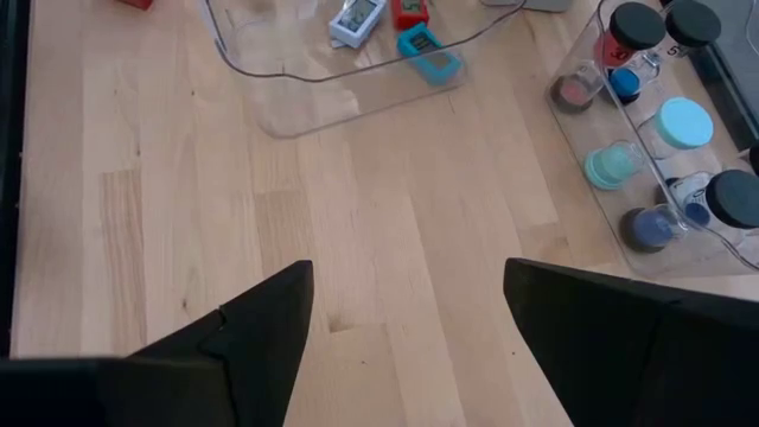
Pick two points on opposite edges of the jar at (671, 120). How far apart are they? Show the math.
Actual size ~ 4.1 cm
Edges: (663, 103), (686, 150)
Apparent size = sqrt((686 - 663)**2 + (150 - 103)**2) = 52 px
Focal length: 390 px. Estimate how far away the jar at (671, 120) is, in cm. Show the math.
Depth = focal length * actual size / apparent size = 390 * 4.1 / 52 = 30.7 cm
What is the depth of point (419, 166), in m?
0.376
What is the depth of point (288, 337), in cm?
8.5
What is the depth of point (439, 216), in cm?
36.2
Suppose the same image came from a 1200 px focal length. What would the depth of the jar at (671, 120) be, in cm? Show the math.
Depth = focal length * actual size / apparent size = 1200 * 4.1 / 52 = 94.6 cm
